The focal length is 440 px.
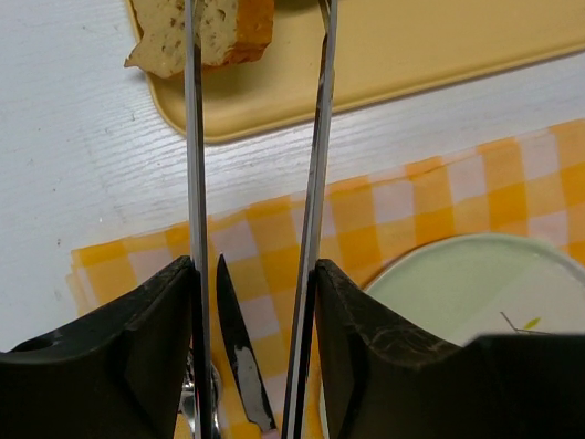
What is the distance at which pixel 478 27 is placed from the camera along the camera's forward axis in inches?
11.03

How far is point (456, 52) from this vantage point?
0.280m

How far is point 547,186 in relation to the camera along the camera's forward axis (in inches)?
11.26

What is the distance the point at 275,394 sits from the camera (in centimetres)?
28.2

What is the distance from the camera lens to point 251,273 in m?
0.274

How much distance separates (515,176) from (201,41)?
209mm

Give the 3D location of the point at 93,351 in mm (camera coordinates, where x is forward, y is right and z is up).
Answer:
(68, -32, -21)

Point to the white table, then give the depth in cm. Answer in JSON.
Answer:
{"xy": [23, 170], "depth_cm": 25.6}

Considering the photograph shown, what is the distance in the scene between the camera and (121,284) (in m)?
0.259

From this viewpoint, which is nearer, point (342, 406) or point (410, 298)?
point (342, 406)

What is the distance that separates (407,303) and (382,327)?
0.676ft

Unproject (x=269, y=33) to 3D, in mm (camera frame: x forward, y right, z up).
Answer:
(202, -11, 87)

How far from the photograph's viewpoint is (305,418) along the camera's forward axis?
284 millimetres

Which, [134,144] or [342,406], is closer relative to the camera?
[342,406]

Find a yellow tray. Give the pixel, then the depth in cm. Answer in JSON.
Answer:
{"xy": [422, 50], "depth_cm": 27.7}

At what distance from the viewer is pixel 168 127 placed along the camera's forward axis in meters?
0.264

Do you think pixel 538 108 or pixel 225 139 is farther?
pixel 538 108

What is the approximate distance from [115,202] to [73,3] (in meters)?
0.122

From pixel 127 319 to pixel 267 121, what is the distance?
198 mm
